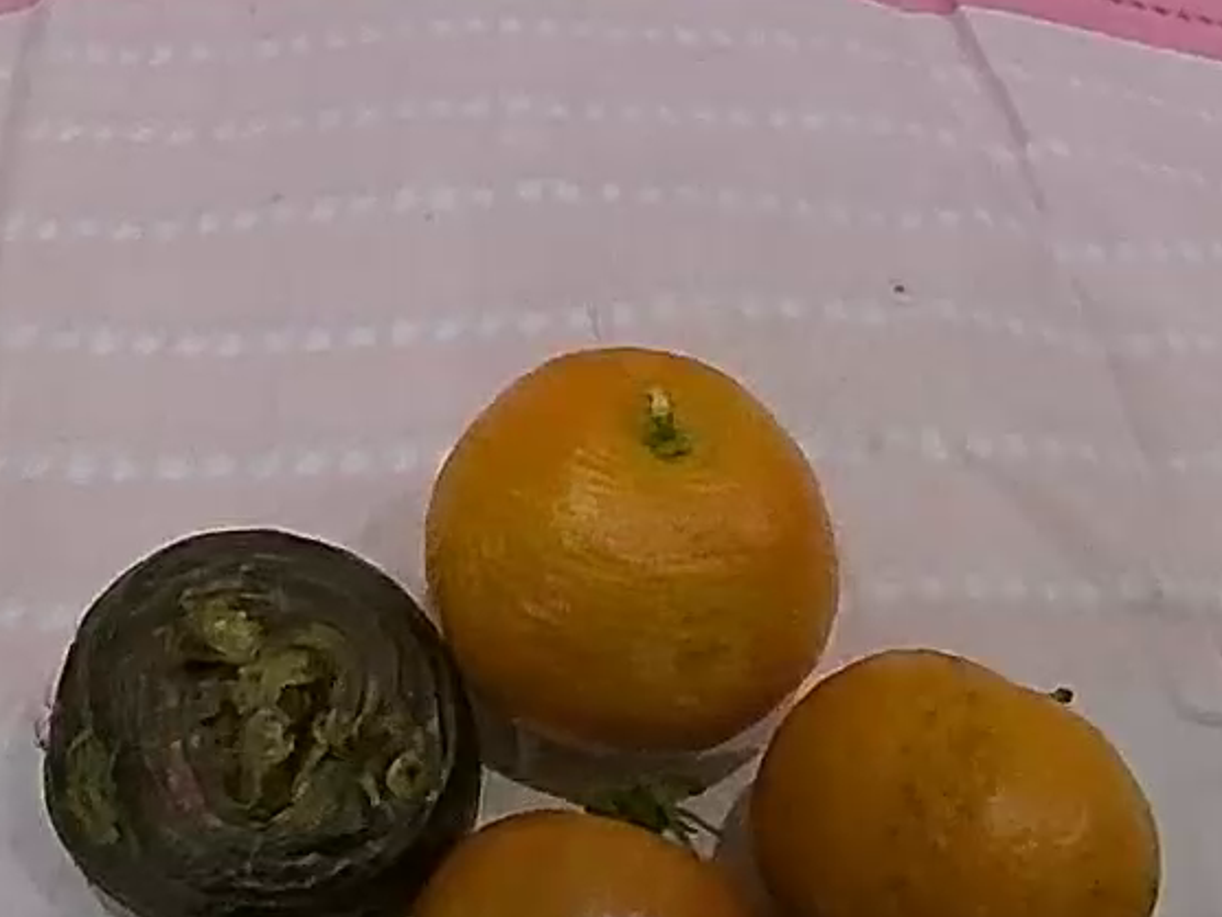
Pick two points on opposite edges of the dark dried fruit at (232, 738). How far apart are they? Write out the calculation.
True span ≈ 4.0 cm
Opposite edges: (55, 689), (475, 806)
Span in the image = √((475 - 55)² + (806 - 689)²) = 436 px
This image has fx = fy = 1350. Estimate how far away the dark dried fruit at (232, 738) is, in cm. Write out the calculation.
Depth = focal length × true span / span in the image = 1350 × 4.0 / 436 = 12.4 cm
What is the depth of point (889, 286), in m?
0.174
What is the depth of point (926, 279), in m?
0.175
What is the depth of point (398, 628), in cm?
12.3
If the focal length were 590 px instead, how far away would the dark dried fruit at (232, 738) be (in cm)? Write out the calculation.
Depth = focal length × true span / span in the image = 590 × 4.0 / 436 = 5.4 cm
